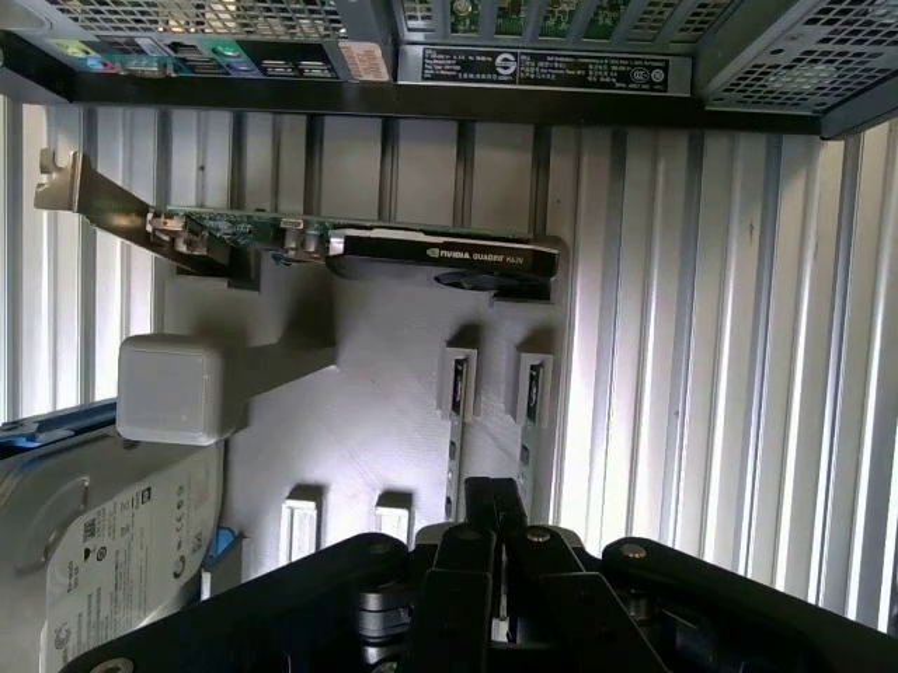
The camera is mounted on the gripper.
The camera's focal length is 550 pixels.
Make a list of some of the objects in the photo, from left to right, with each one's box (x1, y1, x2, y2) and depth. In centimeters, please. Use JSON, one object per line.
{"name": "white power adapter", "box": [116, 334, 335, 446], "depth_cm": 14.7}
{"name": "graphics card", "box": [154, 209, 560, 300], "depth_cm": 21.1}

